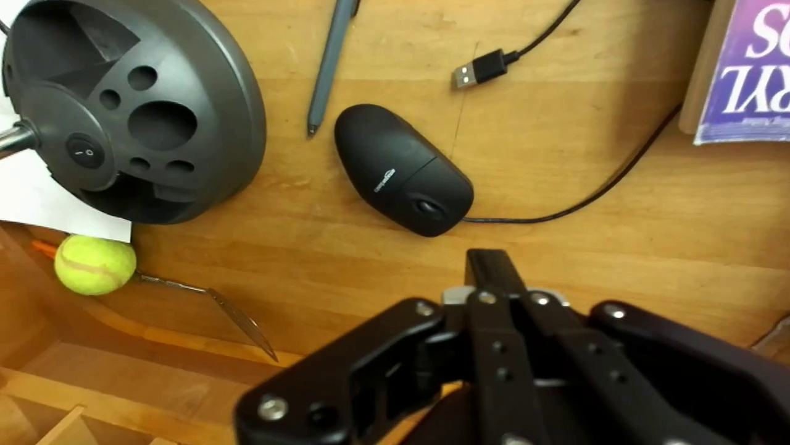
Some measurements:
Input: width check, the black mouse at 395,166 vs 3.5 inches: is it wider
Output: no
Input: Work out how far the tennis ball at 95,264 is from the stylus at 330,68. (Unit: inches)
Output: That's roughly 11.5 inches.
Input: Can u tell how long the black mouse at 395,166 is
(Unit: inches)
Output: About 4.1 inches.
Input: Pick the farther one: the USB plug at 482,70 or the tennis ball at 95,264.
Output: The tennis ball, by depth.
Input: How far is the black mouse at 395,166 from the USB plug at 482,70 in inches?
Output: Around 3.0 inches, point to point.
